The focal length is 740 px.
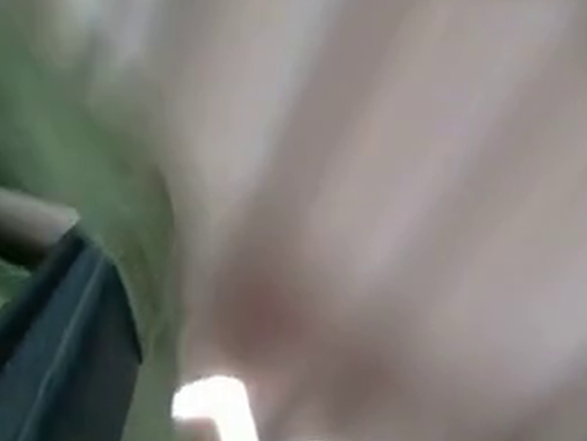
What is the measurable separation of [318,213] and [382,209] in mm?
79

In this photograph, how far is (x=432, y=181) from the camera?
77.3cm

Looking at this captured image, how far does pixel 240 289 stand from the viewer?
99.6cm

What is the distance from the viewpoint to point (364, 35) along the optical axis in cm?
68.3

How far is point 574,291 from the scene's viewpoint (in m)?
0.800

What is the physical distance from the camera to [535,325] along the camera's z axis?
0.854 meters

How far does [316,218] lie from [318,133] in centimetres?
12.6

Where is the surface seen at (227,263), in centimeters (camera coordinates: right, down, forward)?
(-8.1, 5.5, 96.7)

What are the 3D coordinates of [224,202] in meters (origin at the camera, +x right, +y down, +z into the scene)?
(-0.077, -0.021, 0.894)

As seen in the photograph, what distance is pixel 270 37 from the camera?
73.0 centimetres

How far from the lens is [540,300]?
0.827 meters

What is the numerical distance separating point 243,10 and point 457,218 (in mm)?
305

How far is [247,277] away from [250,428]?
0.326m

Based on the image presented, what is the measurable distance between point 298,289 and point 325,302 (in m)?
0.039

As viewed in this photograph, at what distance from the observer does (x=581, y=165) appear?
27.30 inches

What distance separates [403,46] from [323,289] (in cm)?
36.4

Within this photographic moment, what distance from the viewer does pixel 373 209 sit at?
2.710 ft

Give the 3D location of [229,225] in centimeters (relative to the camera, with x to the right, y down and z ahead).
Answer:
(-7.3, 0.6, 91.4)
